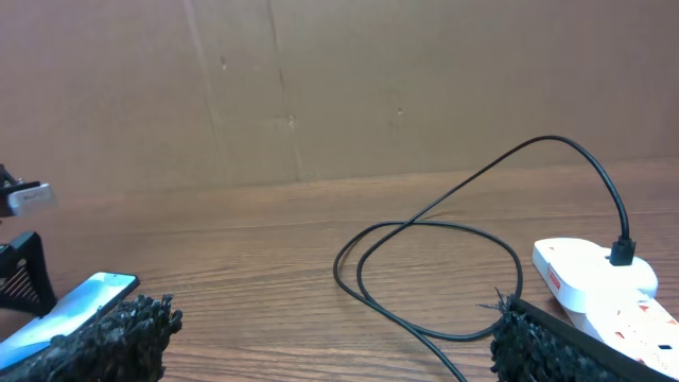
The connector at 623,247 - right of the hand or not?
yep
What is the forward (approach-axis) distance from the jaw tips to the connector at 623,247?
7 in
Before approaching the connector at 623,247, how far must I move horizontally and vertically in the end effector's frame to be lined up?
9 in right / 4 in down
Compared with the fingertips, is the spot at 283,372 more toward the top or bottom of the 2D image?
bottom
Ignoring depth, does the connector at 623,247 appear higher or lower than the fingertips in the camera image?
higher
